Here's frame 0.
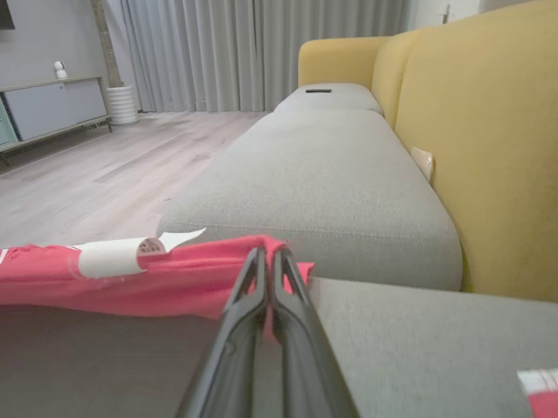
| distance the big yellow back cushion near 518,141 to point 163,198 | 1.37 m. |
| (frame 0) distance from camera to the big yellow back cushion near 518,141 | 0.42 m. |
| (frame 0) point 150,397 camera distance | 0.20 m. |
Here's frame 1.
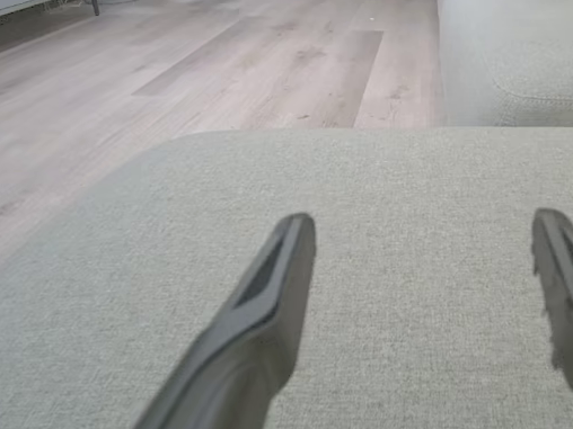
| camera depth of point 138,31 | 2.64 m. |
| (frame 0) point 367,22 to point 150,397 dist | 3.69 m. |
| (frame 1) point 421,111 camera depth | 1.55 m. |
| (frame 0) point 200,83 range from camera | 3.68 m. |
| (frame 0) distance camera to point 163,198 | 1.46 m. |
